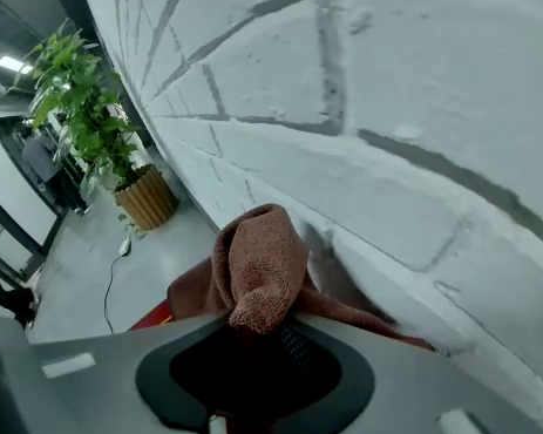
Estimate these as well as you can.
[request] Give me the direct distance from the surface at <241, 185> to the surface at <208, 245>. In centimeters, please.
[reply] 83.8 cm
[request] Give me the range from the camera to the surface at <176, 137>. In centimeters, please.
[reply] 44.9 cm
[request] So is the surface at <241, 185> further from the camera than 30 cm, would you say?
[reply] No
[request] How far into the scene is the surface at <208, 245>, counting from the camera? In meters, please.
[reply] 0.983 m
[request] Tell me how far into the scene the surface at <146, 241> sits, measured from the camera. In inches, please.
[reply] 44.9 in
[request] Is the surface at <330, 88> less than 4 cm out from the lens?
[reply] No
